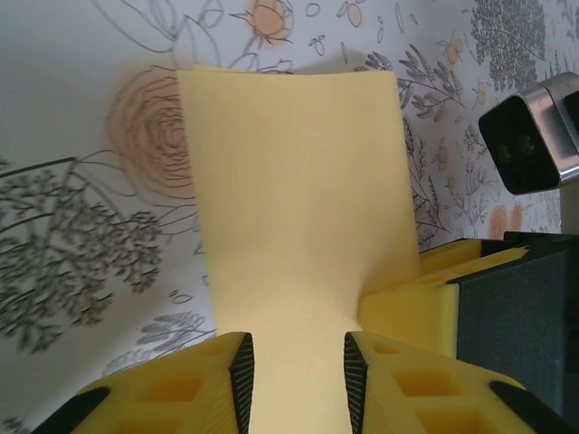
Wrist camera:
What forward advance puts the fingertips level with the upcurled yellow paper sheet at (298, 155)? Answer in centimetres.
5.8

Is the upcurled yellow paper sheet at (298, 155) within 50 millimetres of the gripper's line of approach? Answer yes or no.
yes

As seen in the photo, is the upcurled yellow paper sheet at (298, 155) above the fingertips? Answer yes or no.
yes

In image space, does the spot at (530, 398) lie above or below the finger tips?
below

